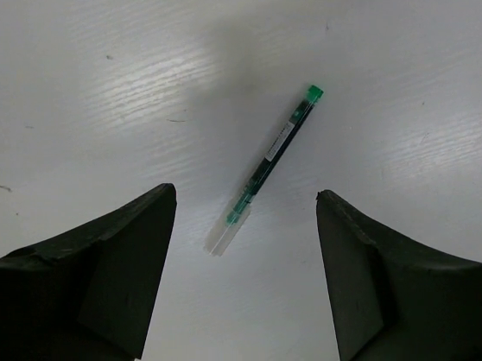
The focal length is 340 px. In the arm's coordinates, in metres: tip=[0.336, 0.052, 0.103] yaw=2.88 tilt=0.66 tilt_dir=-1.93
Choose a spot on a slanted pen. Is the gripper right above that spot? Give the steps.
Slanted pen: pixel (271, 149)
Where the gripper would land: (240, 152)
Gap right in the picture ~ 0.021 m
Gap up in the picture ~ 0.003 m
Picture right, in the arm's axes = (cos(yaw), sin(yaw)) = (cos(2.88), sin(2.88)) = (-0.966, 0.259)
Picture up, in the arm's axes = (-sin(yaw), cos(yaw)) = (-0.259, -0.966)
Move = gap right * picture right + gap up * picture up = 0.021 * (-0.966, 0.259) + 0.003 * (-0.259, -0.966) = (-0.021, 0.003) m
New position = tip + move = (0.336, 0.052) + (-0.021, 0.003) = (0.315, 0.055) m
Length of the move = sqrt((-0.021)**2 + 0.003**2) = 0.021 m
Lined up (within 0.02 m)? 0.021 >= 0.02, so no
